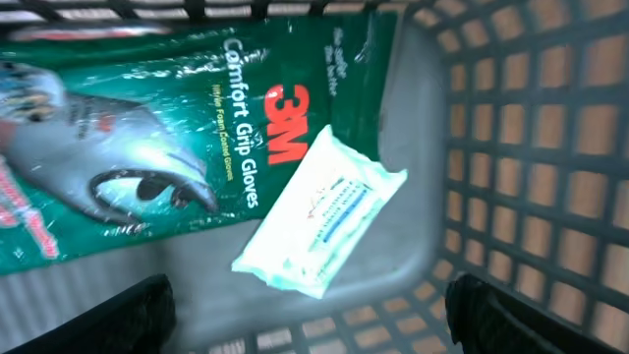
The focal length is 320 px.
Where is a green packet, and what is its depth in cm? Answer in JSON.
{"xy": [160, 126], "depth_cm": 18.2}
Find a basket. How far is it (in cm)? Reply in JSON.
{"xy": [505, 107], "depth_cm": 20.3}
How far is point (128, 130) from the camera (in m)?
0.176
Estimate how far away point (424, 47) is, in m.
0.234
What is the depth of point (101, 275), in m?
0.223
